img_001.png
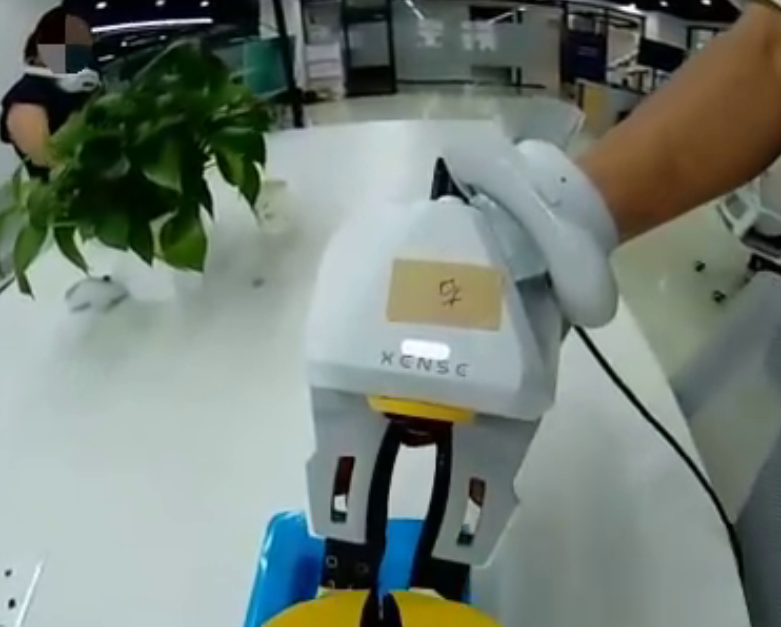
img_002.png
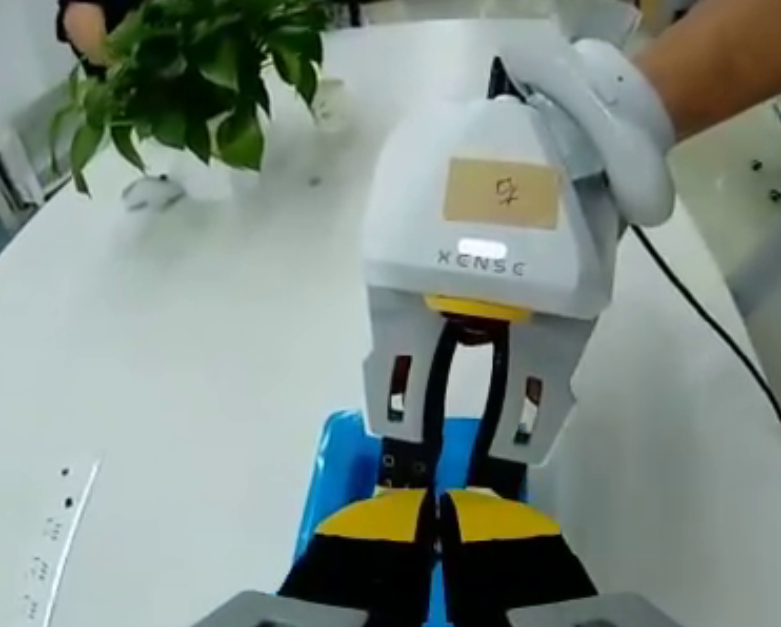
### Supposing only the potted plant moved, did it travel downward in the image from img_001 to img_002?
no

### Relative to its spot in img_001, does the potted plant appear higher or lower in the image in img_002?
higher

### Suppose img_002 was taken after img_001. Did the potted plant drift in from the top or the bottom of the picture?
the bottom

